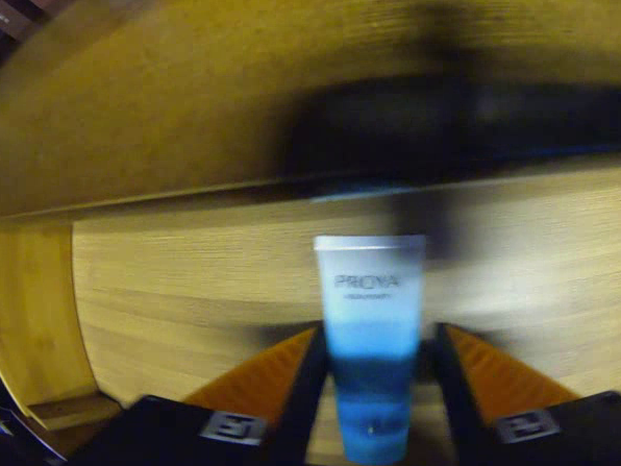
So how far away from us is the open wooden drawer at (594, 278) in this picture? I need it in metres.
The open wooden drawer at (594, 278) sits about 0.103 metres away.
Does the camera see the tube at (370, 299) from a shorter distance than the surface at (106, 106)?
yes
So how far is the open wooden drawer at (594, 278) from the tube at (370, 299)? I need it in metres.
Straight line: 0.094 metres.
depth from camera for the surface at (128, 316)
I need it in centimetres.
It's 17.5 centimetres away.
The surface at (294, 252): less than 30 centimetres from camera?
yes
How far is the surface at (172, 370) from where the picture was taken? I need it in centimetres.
Approximately 16.8 centimetres.
